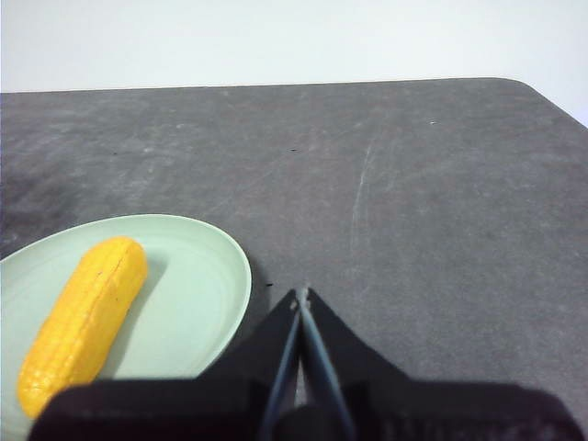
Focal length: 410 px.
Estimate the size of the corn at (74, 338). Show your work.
Physical span ≈ 12.5 cm
Edge pixels: (36, 416), (126, 237)
Apparent span = sqrt((126 - 36)^2 + (416 - 237)^2) = 200 px
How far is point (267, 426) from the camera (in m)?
0.08
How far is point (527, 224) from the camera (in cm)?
35.9
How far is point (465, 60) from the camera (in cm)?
70.1
